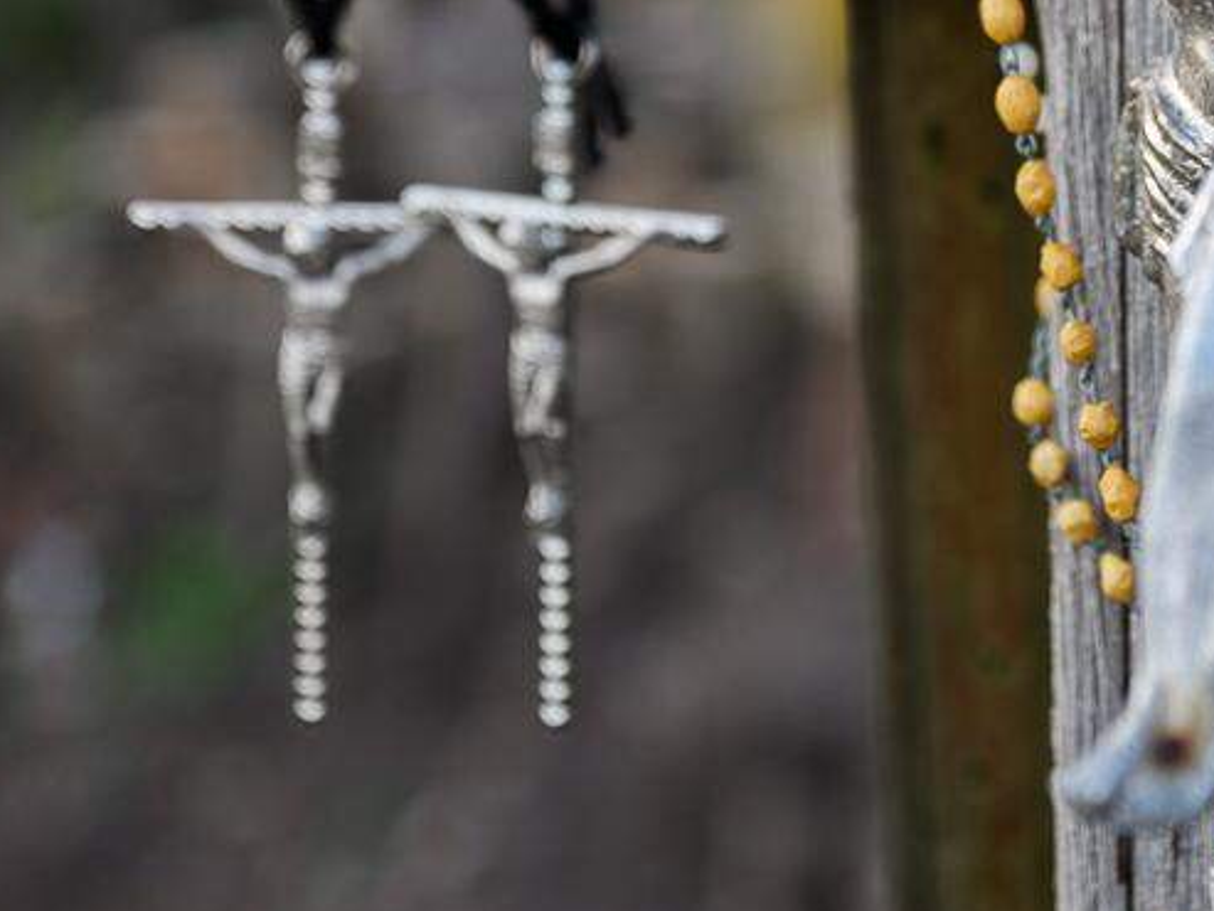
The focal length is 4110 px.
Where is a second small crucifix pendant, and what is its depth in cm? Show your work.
Pixel: (545, 331)
Edge pixels: (550, 52), (550, 727)
Span in the image = 727 - 52 = 675 px
Real span: about 7.2 cm
Distance from the camera = focal length * real span / span in the image = 4110 * 7.2 / 675 = 43.8 cm
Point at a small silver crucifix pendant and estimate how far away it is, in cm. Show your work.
Pixel: (309, 336)
Edge pixels: (296, 40), (309, 720)
Span in the image = sqrt((309 - 296)^2 + (720 - 40)^2) = 680 px
Real span: about 7.4 cm
Distance from the camera = focal length * real span / span in the image = 4110 * 7.4 / 680 = 44.7 cm
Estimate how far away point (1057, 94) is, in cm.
40.1
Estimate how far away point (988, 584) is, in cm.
46.9
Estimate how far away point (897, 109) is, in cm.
46.2
